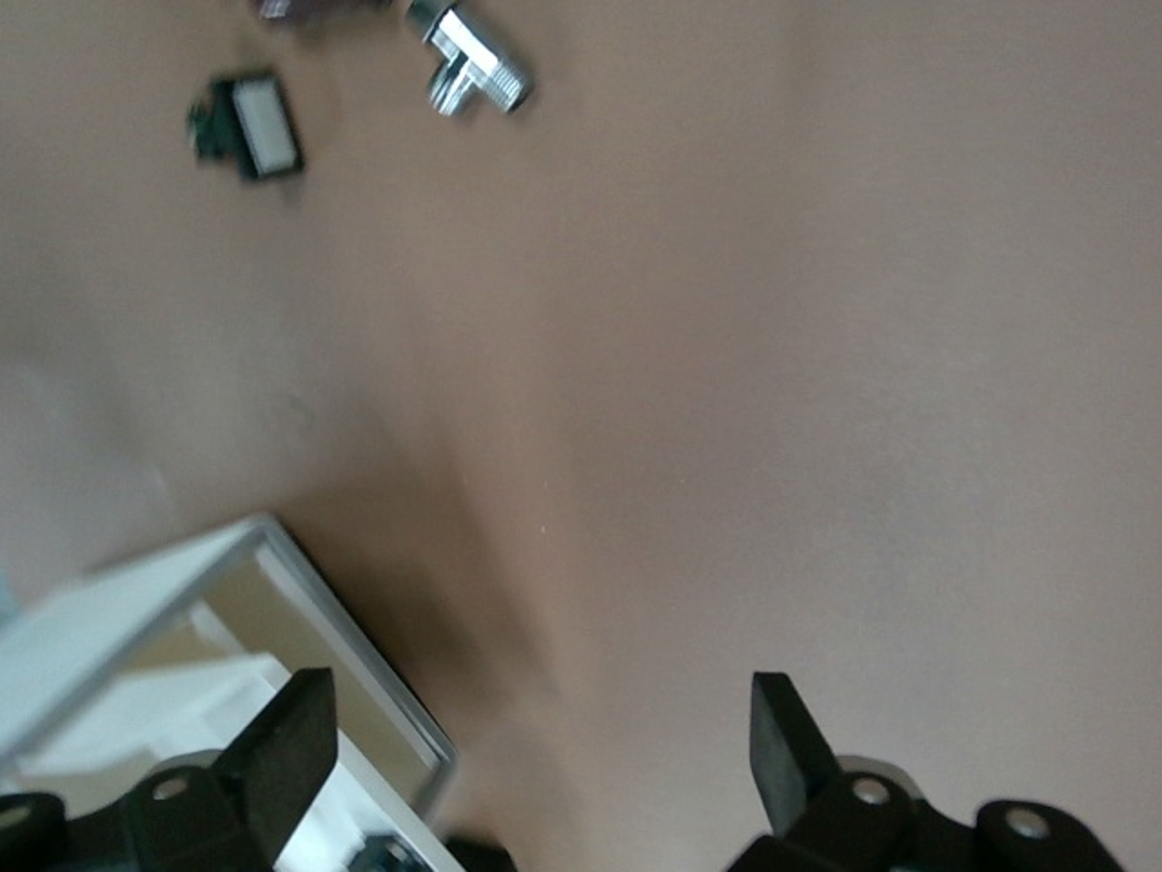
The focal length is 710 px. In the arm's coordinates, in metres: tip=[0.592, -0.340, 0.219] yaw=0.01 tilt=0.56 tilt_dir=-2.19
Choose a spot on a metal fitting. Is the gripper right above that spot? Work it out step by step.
Metal fitting: at (478, 64)
Where the gripper would land: (722, 349)
Error right in the image ≈ -0.113 m
Error up in the image ≈ 0.124 m
Image right, in the arm's axes = (cos(yaw), sin(yaw)) = (cos(0.01), sin(0.01)) = (1.000, 0.010)
Image up, in the arm's axes = (-sin(yaw), cos(yaw)) = (-0.010, 1.000)
Move = error right * image right + error up * image up = -0.113 * (1.000, 0.010) + 0.124 * (-0.010, 1.000) = (-0.114, 0.123) m
Goal = tip + move = (0.592, -0.340) + (-0.114, 0.123) = (0.478, -0.217) m
Distance to move = sqrt((-0.114)^2 + 0.123^2) = 0.168 m
Lined up (within 0.02 m)? 0.168 >= 0.02, so no
